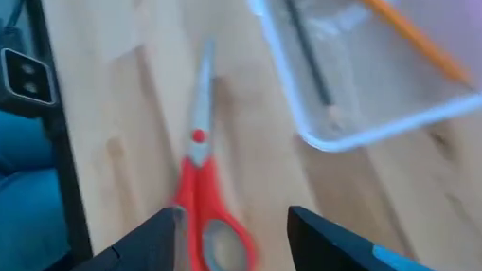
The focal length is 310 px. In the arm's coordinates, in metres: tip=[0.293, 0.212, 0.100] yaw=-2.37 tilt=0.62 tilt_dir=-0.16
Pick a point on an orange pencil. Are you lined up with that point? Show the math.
Orange pencil: at (436, 55)
Where the gripper would land, going straight down: (285, 212)
Gap right in the picture ~ 0.093 m
Gap up in the picture ~ 0.095 m
Picture right, in the arm's axes = (cos(yaw), sin(yaw)) = (cos(-2.37), sin(-2.37)) = (-0.717, -0.697)
Picture up, in the arm's axes = (-sin(yaw), cos(yaw)) = (0.697, -0.717)
Move = gap right * picture right + gap up * picture up = 0.093 * (-0.717, -0.697) + 0.095 * (0.697, -0.717) = (0.000, -0.133) m
Goal = tip + move = (0.293, 0.212) + (0.000, -0.133) = (0.293, 0.079) m
Distance to move = sqrt(0.000**2 + (-0.133)**2) = 0.133 m
Lined up (within 0.02 m)? 0.133 >= 0.02, so no
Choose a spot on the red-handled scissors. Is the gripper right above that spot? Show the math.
Red-handled scissors: at (205, 219)
Where the gripper would land, going straight down: (285, 212)
Gap right in the picture ~ -0.054 m
Gap up in the picture ~ -0.005 m
Picture right, in the arm's axes = (cos(yaw), sin(yaw)) = (cos(-2.37), sin(-2.37)) = (-0.717, -0.697)
Picture up, in the arm's axes = (-sin(yaw), cos(yaw)) = (0.697, -0.717)
Move = gap right * picture right + gap up * picture up = -0.054 * (-0.717, -0.697) + (-0.005) * (0.697, -0.717) = (0.035, 0.041) m
Goal = tip + move = (0.293, 0.212) + (0.035, 0.041) = (0.328, 0.253) m
Distance to move = sqrt(0.035**2 + 0.041**2) = 0.054 m
Lined up (within 0.02 m)? 0.054 >= 0.02, so no
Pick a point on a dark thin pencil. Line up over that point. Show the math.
Dark thin pencil: at (297, 15)
Where the gripper would land, going straight down: (285, 212)
Gap right in the picture ~ 0.014 m
Gap up in the picture ~ 0.137 m
Picture right, in the arm's axes = (cos(yaw), sin(yaw)) = (cos(-2.37), sin(-2.37)) = (-0.717, -0.697)
Picture up, in the arm's axes = (-sin(yaw), cos(yaw)) = (0.697, -0.717)
Move = gap right * picture right + gap up * picture up = 0.014 * (-0.717, -0.697) + 0.137 * (0.697, -0.717) = (0.085, -0.108) m
Goal = tip + move = (0.293, 0.212) + (0.085, -0.108) = (0.378, 0.104) m
Distance to move = sqrt(0.085**2 + (-0.108)**2) = 0.137 m
Already lined up (within 0.02 m)? 0.137 >= 0.02, so no
